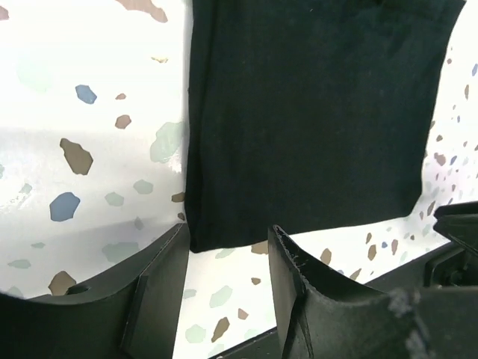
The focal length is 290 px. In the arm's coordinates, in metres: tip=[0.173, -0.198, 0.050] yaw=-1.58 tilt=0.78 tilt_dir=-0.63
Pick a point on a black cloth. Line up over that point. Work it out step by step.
Black cloth: at (312, 93)
Spot straight below the gripper: (199, 209)
Gap right in the image ~ 0.087 m
Gap up in the image ~ 0.073 m
Image right, in the arm's axes = (cos(yaw), sin(yaw)) = (cos(-1.58), sin(-1.58)) = (-0.009, -1.000)
Image up, in the arm's axes = (-sin(yaw), cos(yaw)) = (1.000, -0.009)
Move = gap right * image right + gap up * image up = 0.087 * (-0.009, -1.000) + 0.073 * (1.000, -0.009) = (0.072, -0.088) m
Goal = tip + move = (0.173, -0.198) + (0.072, -0.088) = (0.245, -0.286) m
Length of the move = sqrt(0.072**2 + (-0.088)**2) = 0.114 m
Lined up before moving (within 0.02 m)? 0.114 >= 0.02, so no
